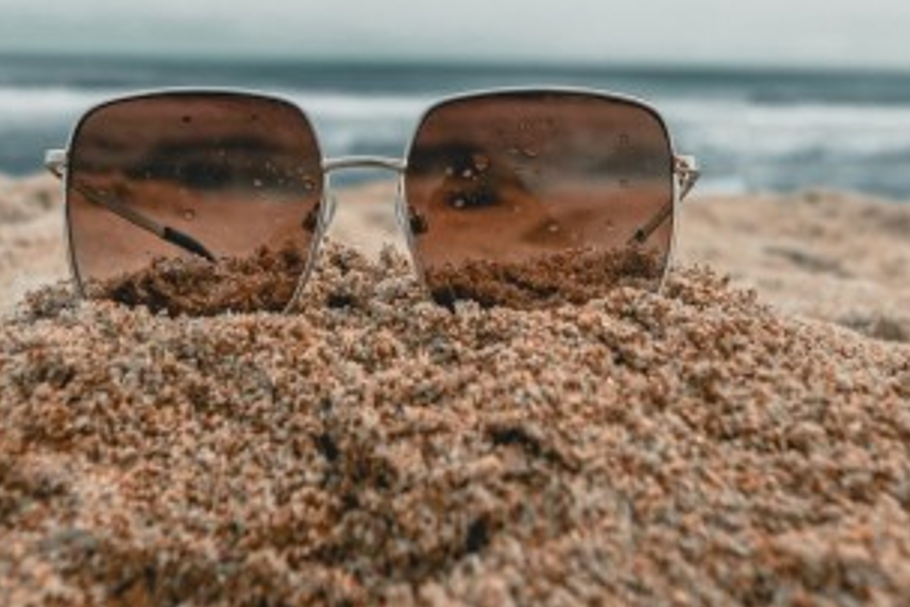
the tinted lens seen at x=193, y=201 z distance from camera: 0.346 metres.
the brown lens seen at x=540, y=198 width across: 0.061 metres.
the tinted lens seen at x=193, y=201 width: 0.058 metres.
the buried sunglasses seen at x=456, y=201 max extent: 0.144 metres.
